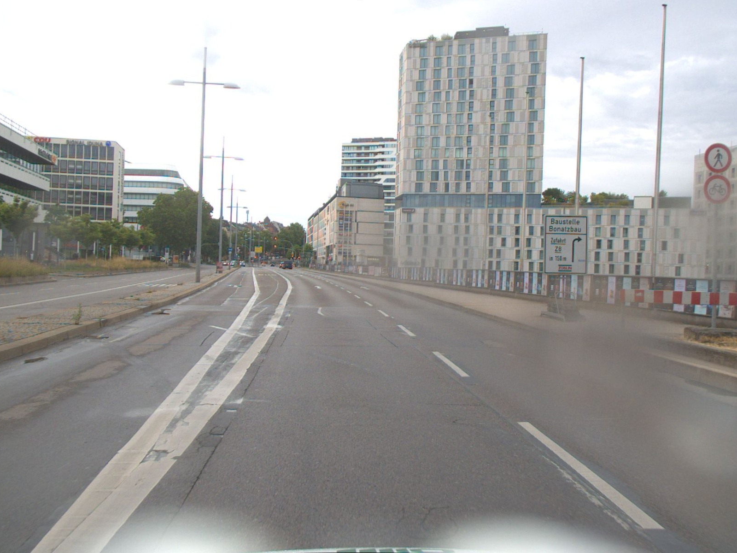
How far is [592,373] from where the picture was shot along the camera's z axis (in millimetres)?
10832

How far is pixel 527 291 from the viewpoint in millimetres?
32115

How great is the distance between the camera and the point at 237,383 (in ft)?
31.2

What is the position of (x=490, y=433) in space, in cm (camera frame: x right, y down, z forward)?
(113, 138, 689)

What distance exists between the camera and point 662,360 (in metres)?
11.8

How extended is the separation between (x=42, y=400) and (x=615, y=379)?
7278mm

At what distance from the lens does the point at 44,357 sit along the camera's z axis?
12.8 metres

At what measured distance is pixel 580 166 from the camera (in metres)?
28.3

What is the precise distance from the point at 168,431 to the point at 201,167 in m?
43.2

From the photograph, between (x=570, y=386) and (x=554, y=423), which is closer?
(x=554, y=423)

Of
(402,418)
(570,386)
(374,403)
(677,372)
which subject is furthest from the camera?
(677,372)

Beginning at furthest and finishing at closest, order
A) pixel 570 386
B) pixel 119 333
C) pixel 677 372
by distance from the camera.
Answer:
pixel 119 333 > pixel 677 372 > pixel 570 386

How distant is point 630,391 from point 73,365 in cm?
762

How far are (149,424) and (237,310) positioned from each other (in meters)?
16.3

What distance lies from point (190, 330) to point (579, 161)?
58.3ft

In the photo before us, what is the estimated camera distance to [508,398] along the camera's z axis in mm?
8521

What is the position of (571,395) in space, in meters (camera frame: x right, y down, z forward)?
(2.43, 1.36, 8.95)

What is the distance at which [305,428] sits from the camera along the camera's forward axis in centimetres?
691

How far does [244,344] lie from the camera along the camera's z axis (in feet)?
45.5

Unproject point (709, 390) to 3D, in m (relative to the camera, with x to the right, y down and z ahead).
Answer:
(4.31, 1.37, 9.49)

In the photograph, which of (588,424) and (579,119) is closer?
(588,424)

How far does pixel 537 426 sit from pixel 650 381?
375 centimetres

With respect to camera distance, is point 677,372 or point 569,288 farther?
point 569,288
